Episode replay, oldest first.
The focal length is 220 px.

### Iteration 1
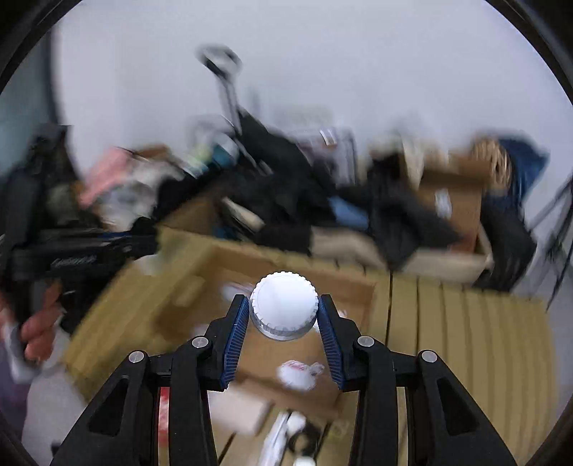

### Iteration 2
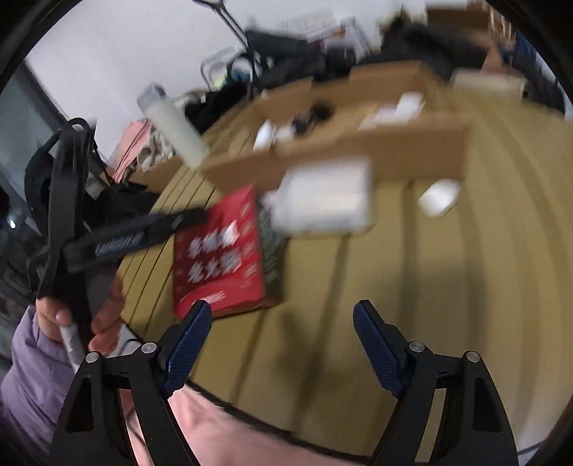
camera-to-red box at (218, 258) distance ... 18.0 centimeters
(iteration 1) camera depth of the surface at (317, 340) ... 31.1 centimeters
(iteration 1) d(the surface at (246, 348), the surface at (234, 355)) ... 25.7 centimeters
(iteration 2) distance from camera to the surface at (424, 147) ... 13.8 centimeters
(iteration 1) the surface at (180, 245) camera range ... 52.2 centimeters
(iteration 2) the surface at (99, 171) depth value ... 103.3 centimeters
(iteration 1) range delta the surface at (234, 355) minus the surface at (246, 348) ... -22.7 centimeters
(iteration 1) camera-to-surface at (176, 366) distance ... 6.1 centimeters
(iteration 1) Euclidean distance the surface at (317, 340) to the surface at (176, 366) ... 28.5 centimeters
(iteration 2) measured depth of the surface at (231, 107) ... 63.3 centimeters
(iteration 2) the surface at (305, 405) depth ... 12.2 centimeters
